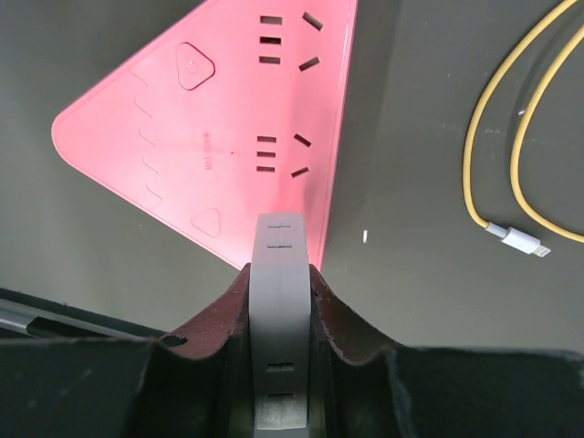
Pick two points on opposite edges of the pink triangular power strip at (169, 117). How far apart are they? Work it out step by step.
Physical span ≈ 10.3 cm
Edge pixels: (71, 104), (338, 140)
Apparent span = √((338 − 71)² + (140 − 104)²) = 269 px
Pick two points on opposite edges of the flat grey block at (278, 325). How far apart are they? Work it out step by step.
Physical span ≈ 1.4 cm
Edge pixels: (249, 325), (309, 325)
Apparent span = 309 − 249 = 60 px
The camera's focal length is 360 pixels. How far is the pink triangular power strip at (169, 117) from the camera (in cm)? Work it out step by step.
Distance from the camera = focal length × physical span / apparent span = 360 × 10.3 / 269 = 13.8 cm
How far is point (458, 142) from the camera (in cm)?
16.0
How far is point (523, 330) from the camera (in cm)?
20.1
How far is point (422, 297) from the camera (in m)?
0.204
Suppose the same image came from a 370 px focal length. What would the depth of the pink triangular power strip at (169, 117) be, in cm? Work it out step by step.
Distance from the camera = focal length × physical span / apparent span = 370 × 10.3 / 269 = 14.2 cm
